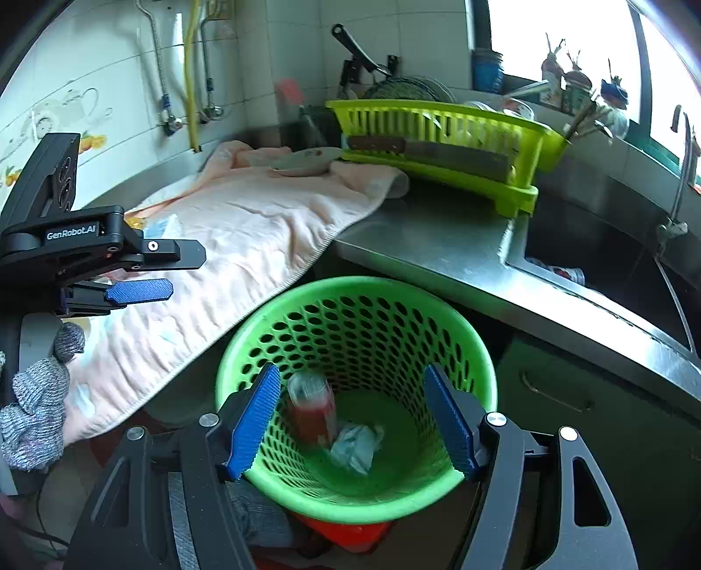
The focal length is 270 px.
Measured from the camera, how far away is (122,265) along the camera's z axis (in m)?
0.106

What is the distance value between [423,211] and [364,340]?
0.227m

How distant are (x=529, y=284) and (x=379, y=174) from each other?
303mm

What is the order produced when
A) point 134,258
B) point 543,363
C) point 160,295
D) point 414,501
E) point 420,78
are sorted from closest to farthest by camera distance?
point 134,258 → point 414,501 → point 160,295 → point 543,363 → point 420,78

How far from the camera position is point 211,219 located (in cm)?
42.9

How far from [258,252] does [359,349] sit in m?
0.200

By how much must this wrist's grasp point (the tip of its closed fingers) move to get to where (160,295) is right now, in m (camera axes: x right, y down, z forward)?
(-0.160, -0.039, 0.056)

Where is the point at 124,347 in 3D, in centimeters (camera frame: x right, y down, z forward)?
(-25.3, 5.5, 22.1)

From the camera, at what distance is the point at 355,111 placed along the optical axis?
0.424 m

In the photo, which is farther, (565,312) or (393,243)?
(393,243)

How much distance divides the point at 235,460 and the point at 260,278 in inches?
11.64

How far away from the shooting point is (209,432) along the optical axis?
2.68 inches

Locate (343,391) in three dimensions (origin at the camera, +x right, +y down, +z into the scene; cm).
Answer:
(-1.1, 16.0, 44.3)

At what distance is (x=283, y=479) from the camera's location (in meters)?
0.192

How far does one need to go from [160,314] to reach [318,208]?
0.275 m

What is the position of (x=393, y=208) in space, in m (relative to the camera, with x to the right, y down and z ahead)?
(0.071, -0.147, 0.421)

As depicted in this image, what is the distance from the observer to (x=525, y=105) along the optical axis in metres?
0.367

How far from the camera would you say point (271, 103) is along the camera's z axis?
0.615 m

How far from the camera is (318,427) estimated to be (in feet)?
1.129

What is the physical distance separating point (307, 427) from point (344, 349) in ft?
0.420

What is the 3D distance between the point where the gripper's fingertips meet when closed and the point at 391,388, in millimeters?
326

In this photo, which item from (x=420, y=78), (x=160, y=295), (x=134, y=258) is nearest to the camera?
(x=134, y=258)

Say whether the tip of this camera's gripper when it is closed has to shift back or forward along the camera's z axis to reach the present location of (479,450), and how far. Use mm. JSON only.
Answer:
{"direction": "back", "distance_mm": 63}

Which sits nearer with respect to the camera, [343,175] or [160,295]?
[160,295]

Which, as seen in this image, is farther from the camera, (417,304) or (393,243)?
(393,243)

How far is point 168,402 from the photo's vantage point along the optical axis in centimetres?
57.9

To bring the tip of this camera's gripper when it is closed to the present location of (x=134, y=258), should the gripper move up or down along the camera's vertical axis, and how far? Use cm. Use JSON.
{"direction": "up", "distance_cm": 5.8}
